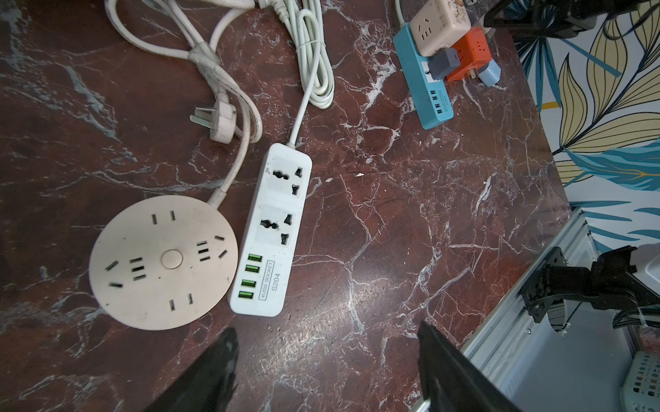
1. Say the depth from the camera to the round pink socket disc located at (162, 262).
Its depth is about 186 millimetres.
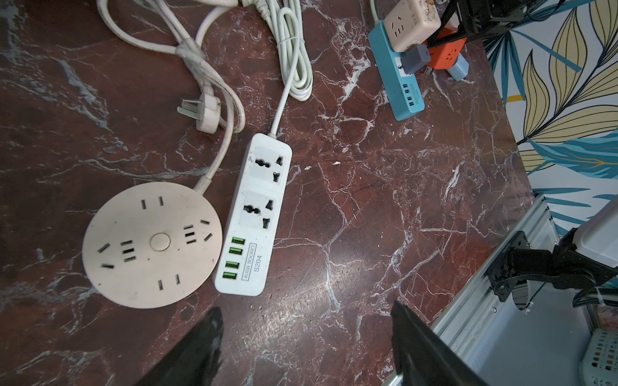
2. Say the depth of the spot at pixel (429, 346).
Its depth is about 70 millimetres.
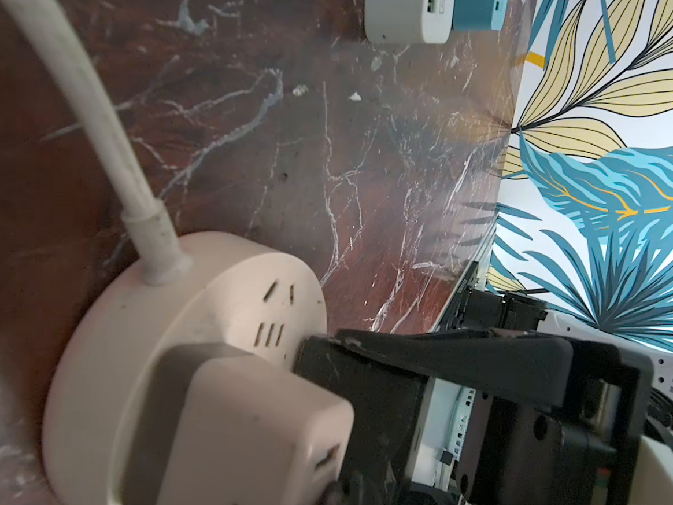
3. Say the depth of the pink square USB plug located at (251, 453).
Its depth is about 81 millimetres.
